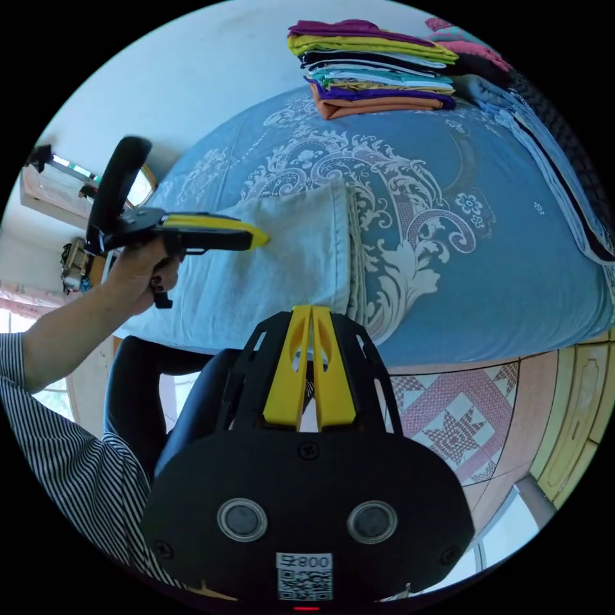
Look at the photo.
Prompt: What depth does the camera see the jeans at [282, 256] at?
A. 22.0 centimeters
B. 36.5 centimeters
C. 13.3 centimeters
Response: B

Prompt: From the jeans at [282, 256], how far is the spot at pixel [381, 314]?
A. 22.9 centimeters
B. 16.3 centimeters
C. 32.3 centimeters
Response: A

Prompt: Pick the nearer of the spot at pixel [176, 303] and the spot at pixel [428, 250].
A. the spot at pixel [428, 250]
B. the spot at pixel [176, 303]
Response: A

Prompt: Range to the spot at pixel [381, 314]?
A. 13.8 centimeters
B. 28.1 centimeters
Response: B

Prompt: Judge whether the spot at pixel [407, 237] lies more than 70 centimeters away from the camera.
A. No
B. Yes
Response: A

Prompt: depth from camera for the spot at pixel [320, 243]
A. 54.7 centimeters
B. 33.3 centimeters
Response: B

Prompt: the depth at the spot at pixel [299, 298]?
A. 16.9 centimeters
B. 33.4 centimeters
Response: B

